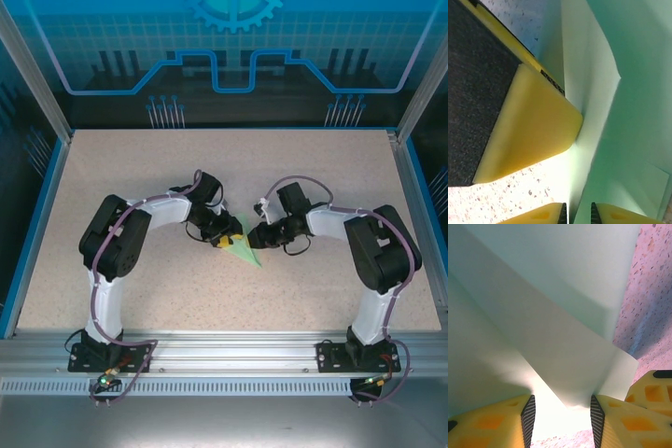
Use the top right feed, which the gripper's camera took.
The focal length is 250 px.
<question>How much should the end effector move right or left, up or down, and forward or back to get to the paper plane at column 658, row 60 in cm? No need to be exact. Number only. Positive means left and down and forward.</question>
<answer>(-3, -5, +3)</answer>
